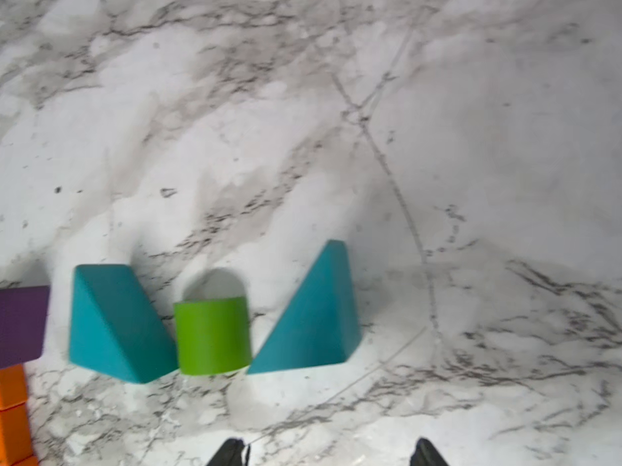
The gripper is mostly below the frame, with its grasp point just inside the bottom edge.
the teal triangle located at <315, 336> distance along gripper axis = 39 mm
